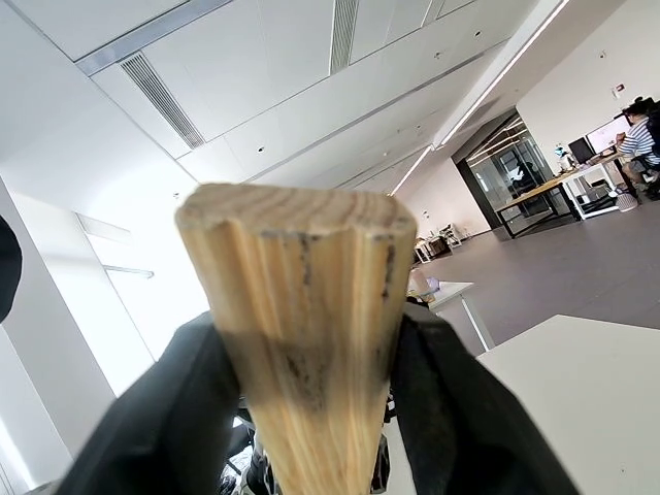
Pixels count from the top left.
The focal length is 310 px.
> Of the spot at 308,287 and the spot at 592,414, which sits deeper in the scene? Reply in plain English.
The spot at 592,414, it's more distant.
> Does the spot at 394,282 appear deeper in the image than the spot at 601,399? Answer yes or no.
No.
> Camera distance of the spot at 205,417 (inches)? Reply in plain English.
Maybe 2.6 inches.
> Estimate the distance between the camera and the spot at 320,239. Use inches. Reply in plain English.
2.4 inches or so.
> Does the spot at 398,294 sit beyond the 4.7 inches mark from the camera? Answer yes or no.
No.
> Please give distance of the spot at 398,294 from the spot at 320,239. Use inches. Reply in plain English.
I'd say 0.9 inches.
